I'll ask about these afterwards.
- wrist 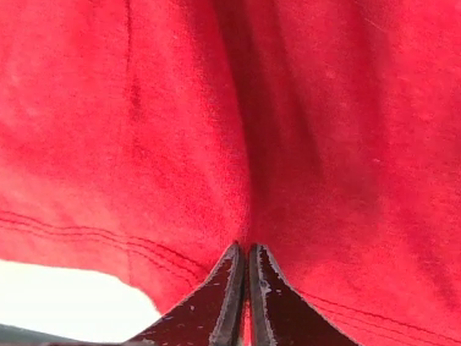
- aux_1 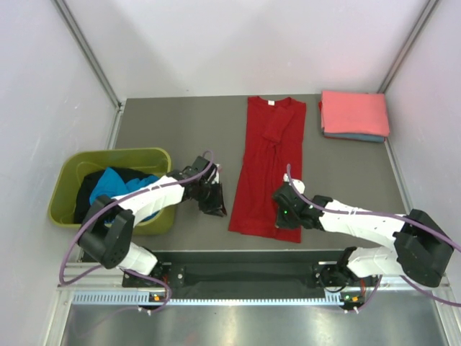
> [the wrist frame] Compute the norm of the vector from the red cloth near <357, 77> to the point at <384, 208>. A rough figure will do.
About 0.04 m, straight-line.
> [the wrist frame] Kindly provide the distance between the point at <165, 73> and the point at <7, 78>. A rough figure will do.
That's roughly 0.06 m.
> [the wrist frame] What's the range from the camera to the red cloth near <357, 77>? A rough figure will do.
It's roughly 0.13 m from the lens.
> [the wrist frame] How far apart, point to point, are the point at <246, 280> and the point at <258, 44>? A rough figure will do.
Roughly 0.07 m.
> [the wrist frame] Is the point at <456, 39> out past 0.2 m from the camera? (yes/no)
no
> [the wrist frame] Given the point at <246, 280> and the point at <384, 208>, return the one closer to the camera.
The point at <246, 280>, by the look of it.
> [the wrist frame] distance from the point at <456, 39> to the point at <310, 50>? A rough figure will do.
Close to 0.04 m.
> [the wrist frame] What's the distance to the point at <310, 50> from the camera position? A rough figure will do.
Looks like 0.13 m.
